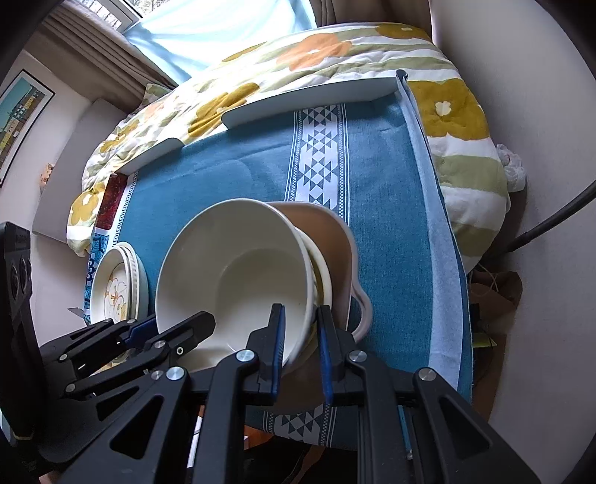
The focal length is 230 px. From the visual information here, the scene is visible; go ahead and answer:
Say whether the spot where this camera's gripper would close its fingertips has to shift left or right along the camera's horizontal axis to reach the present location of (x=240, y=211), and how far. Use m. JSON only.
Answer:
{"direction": "left", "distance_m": 0.036}

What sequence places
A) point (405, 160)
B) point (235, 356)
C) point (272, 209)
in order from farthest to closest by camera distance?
1. point (405, 160)
2. point (272, 209)
3. point (235, 356)

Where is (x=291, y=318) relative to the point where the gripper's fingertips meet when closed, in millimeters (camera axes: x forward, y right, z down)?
(14, -5, 4)

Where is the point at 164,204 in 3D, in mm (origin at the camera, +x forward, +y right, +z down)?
(325, -221, -83)

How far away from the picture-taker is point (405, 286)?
0.570 feet

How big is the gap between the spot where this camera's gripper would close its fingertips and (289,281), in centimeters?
2.7

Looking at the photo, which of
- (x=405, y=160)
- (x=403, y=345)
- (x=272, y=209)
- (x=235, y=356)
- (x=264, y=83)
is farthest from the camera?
(x=264, y=83)

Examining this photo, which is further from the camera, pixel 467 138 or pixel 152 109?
pixel 152 109

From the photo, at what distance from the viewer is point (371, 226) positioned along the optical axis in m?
0.199

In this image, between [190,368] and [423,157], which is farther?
[423,157]

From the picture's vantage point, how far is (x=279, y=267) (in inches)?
6.00

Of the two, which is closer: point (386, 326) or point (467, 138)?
point (386, 326)

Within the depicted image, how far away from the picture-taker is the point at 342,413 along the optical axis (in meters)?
0.159

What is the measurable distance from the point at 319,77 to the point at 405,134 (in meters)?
0.533

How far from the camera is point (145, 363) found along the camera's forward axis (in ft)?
0.272

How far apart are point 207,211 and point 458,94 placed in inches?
24.47

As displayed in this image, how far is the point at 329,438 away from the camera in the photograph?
0.153m

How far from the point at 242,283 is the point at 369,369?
11.7 centimetres

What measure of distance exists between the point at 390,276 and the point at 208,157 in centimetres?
30.5

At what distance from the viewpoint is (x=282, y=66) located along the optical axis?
0.622 m

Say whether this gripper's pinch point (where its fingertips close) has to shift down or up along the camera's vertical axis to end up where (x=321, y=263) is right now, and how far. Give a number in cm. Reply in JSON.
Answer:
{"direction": "up", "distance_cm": 3.2}

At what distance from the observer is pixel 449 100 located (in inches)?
14.43

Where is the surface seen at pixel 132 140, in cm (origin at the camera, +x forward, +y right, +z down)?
(84.6, -85.8, -59.0)

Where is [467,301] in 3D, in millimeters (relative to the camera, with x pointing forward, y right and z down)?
(119, 112, 31)

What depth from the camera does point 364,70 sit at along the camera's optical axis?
19.92 inches

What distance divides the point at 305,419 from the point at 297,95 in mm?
363

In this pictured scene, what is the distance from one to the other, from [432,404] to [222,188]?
0.988 ft
